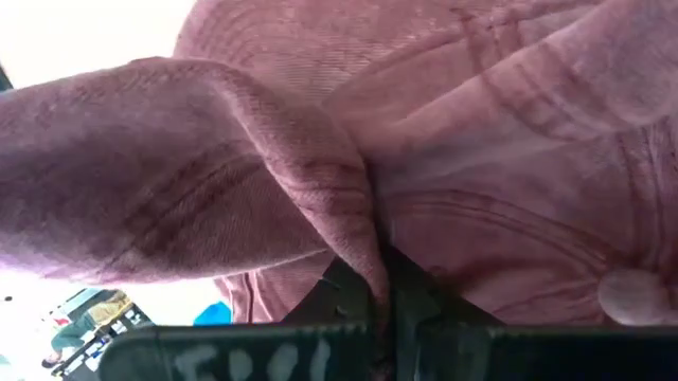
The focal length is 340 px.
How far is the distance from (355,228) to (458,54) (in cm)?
5.8

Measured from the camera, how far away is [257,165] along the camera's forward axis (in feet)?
0.352

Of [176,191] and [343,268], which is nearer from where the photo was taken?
[343,268]

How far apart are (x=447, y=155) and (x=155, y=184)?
0.090 m

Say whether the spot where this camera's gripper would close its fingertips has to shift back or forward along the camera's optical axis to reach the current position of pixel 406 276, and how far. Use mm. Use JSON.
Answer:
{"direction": "back", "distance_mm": 31}

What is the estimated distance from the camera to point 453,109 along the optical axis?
0.095 meters

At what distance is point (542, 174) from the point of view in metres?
0.095

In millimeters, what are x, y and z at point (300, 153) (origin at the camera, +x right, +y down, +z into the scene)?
(-11, -11, 91)

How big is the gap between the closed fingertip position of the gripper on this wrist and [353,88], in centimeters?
5.4

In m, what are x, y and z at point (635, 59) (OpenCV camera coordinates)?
(0.065, -0.030, 0.076)

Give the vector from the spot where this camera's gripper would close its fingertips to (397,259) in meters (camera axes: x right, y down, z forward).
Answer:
(0.004, -0.002, -0.021)

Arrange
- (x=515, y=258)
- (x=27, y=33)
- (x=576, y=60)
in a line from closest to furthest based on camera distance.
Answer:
1. (x=576, y=60)
2. (x=515, y=258)
3. (x=27, y=33)

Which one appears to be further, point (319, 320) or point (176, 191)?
point (176, 191)

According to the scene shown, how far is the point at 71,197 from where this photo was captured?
10.8 centimetres

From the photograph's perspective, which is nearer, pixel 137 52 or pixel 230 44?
pixel 230 44

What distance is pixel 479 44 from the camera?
9.6 cm

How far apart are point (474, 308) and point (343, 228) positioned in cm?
3.6

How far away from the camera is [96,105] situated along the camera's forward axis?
0.104 metres

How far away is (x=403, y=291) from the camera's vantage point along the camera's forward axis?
0.237 ft

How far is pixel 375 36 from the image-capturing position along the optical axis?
0.109m

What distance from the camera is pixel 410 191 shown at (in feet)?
0.348

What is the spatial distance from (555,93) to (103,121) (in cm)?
12.8

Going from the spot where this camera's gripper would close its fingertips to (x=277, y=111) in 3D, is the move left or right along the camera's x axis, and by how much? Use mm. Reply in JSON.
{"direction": "left", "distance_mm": 28}

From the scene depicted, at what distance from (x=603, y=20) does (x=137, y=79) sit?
12.3cm

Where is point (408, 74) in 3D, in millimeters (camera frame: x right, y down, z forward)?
(20, -36, 104)

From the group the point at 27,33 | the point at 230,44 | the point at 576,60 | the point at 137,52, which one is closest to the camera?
the point at 576,60

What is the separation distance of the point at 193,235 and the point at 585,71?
0.382 feet
